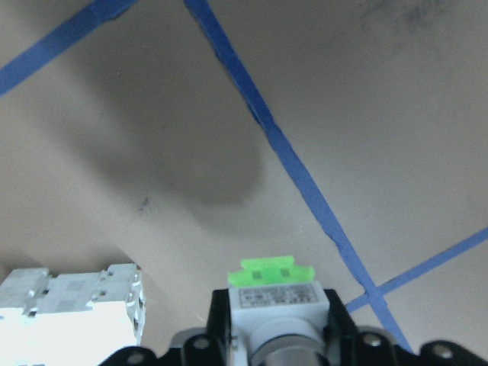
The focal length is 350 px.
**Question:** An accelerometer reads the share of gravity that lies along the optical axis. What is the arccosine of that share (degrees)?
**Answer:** 24 deg

